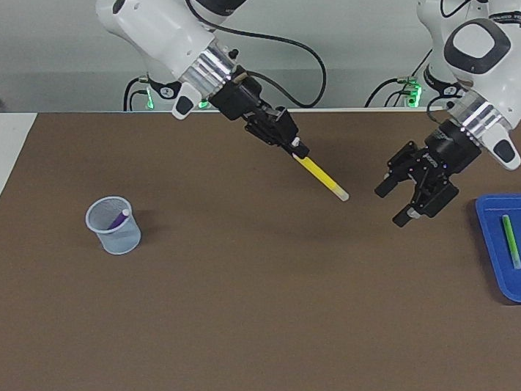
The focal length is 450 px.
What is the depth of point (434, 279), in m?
0.959
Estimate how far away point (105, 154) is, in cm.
113.9
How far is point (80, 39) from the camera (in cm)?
174.7
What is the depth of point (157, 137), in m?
1.182
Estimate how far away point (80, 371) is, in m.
0.836
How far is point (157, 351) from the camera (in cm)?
86.0
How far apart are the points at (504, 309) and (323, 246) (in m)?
0.394
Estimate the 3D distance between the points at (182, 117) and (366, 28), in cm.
126.5
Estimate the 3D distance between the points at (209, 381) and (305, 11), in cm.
135.9
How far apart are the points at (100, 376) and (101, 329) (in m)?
0.091
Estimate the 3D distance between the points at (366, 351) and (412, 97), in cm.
86.5
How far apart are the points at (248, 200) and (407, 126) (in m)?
0.479
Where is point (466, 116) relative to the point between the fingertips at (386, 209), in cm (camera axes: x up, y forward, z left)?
13.6, -8.5, -10.1
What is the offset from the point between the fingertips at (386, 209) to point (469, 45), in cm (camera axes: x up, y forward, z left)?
24.5, -6.6, -11.2
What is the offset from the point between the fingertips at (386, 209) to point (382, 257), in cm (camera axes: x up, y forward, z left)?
-11.3, 25.4, -3.2
